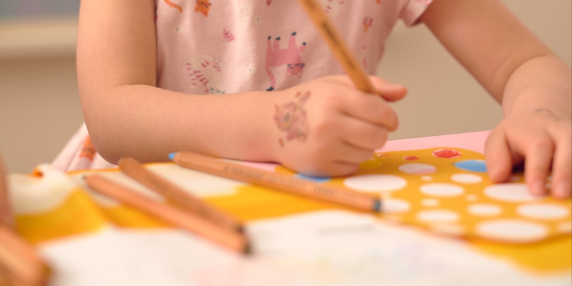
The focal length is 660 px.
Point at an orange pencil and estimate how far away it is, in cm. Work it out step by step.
Pixel: (275, 180)
Endpoints: (168, 156), (378, 206)
Size in the image = √((378 − 168)² + (206 − 156)²) = 216 px
True size ≈ 14.5 cm
Distance from the camera = focal length × true size / size in the image = 660 × 14.5 / 216 = 44.3 cm
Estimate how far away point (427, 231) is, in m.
0.38
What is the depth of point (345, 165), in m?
0.48
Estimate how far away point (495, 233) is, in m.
0.38
